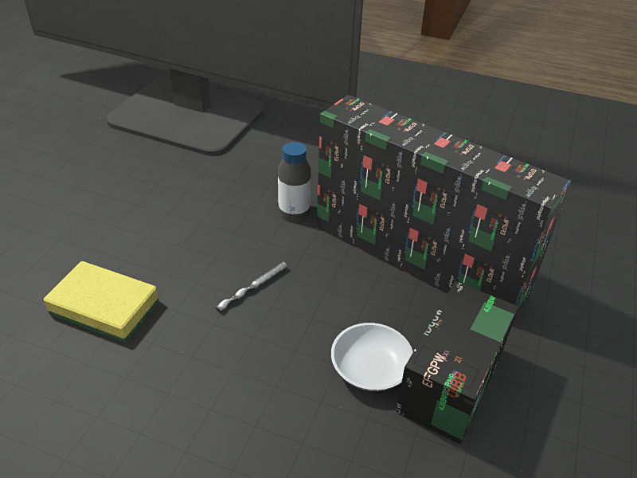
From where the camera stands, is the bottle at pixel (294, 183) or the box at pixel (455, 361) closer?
box
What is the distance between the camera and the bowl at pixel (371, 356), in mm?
690
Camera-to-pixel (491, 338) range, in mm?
618
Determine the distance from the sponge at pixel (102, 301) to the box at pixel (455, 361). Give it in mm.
390
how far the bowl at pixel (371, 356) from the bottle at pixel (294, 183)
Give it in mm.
250
